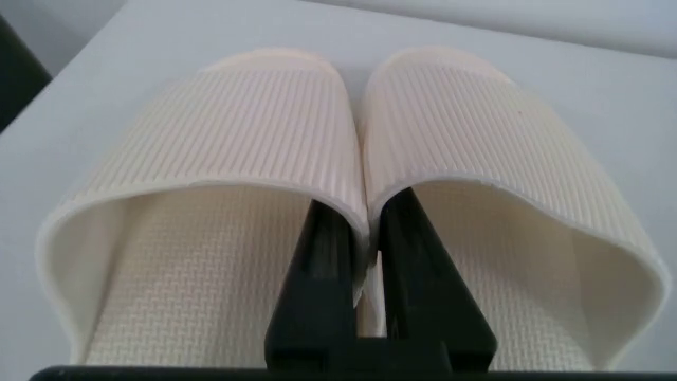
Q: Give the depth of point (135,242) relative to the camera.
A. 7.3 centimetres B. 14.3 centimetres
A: B
